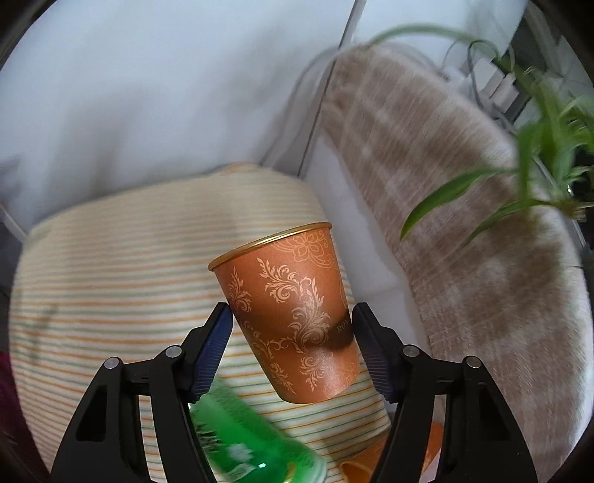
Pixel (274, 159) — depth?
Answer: roughly 31.5 centimetres
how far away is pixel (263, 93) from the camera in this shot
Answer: roughly 22.4 centimetres
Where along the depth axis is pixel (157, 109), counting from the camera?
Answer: roughly 19.5 centimetres
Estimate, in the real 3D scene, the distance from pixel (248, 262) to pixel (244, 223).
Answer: roughly 15.5 centimetres
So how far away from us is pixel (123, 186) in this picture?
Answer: roughly 26.5 centimetres
